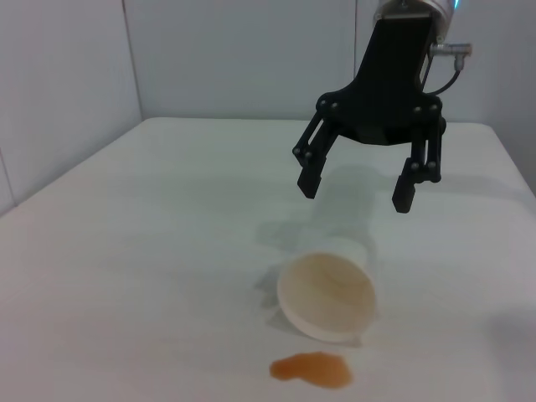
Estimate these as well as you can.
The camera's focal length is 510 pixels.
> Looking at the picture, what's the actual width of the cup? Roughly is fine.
3 inches
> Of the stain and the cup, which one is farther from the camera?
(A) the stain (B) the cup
B
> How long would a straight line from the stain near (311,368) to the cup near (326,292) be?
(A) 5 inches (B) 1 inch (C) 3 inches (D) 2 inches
C
